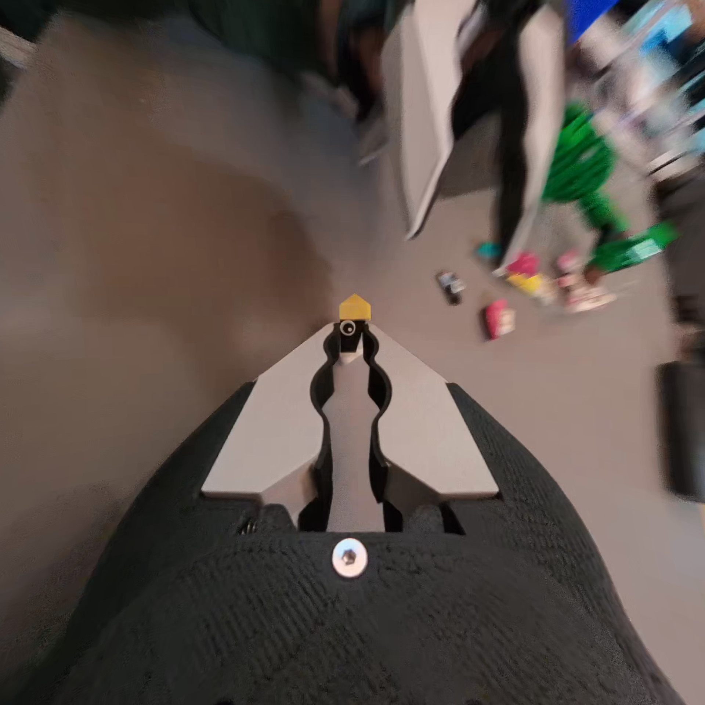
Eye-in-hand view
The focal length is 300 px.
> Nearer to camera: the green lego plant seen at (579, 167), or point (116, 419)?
From the camera's viewpoint, the closer of the green lego plant seen at (579, 167) and point (116, 419) is point (116, 419).
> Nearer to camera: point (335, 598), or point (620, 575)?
From the camera's viewpoint, the closer of point (335, 598) and point (620, 575) is point (335, 598).
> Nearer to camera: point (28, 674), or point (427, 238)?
From the camera's viewpoint, the closer of point (28, 674) and point (427, 238) is point (28, 674).
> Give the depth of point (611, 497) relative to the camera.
From the lens, point (611, 497) is about 24 cm away.
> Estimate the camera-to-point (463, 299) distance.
The camera is separated from point (463, 299) by 22 cm.
